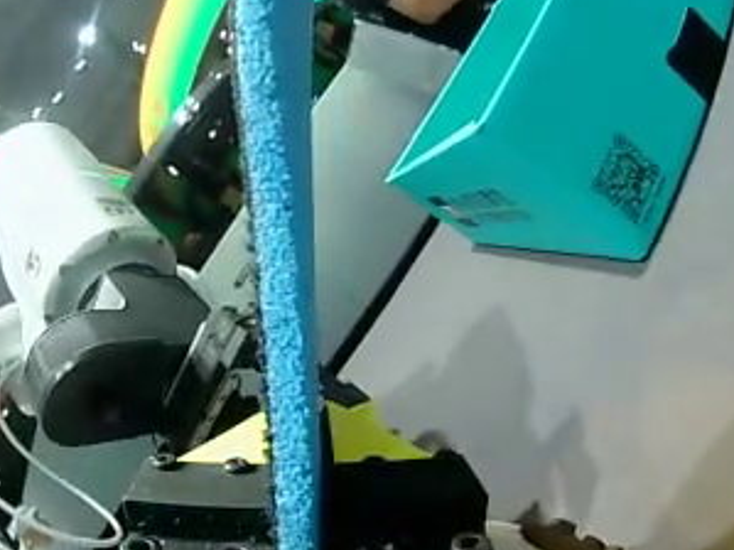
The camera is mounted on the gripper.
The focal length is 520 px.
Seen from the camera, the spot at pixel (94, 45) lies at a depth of 5674 millimetres.
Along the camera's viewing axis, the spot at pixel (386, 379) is 664 millimetres out.
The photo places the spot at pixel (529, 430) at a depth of 321 millimetres.
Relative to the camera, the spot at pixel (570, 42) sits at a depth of 276 millimetres.
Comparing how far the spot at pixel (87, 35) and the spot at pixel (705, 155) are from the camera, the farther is the spot at pixel (87, 35).
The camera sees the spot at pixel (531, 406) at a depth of 336 millimetres.
